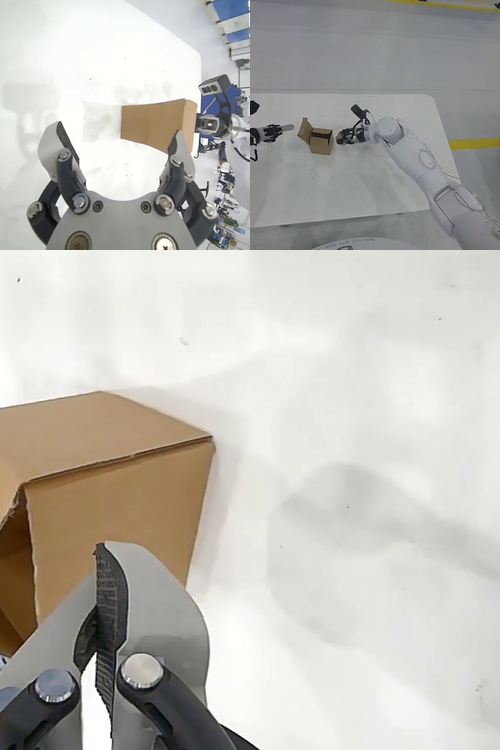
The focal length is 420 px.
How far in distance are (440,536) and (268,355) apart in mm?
73

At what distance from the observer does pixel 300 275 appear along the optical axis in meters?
0.129

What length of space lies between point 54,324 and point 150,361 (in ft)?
0.263

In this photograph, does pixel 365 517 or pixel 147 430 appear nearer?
pixel 365 517

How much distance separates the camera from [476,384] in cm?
11.0

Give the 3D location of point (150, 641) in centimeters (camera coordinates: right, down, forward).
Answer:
(-2.0, 2.8, 8.0)

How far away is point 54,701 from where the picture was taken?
0.220 feet

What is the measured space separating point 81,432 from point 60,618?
8.3 cm

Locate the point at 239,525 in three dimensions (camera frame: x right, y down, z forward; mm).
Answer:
(-5, 9, 167)

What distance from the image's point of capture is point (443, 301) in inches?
4.35

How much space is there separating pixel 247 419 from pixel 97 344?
0.094 meters

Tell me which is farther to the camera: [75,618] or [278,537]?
[278,537]

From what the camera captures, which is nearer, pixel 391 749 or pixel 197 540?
pixel 391 749

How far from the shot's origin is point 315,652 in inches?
6.25

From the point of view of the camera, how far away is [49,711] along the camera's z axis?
0.065m

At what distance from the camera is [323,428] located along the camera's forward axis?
136 mm

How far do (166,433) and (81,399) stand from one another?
0.056m

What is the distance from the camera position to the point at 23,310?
0.747 feet

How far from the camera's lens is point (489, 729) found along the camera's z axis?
0.125 meters

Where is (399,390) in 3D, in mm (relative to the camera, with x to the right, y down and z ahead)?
(36, -27, 121)

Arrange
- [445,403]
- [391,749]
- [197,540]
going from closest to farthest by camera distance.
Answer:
[445,403] < [391,749] < [197,540]

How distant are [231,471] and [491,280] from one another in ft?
0.293

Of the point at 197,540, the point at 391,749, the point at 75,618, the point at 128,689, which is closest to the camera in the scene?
the point at 128,689
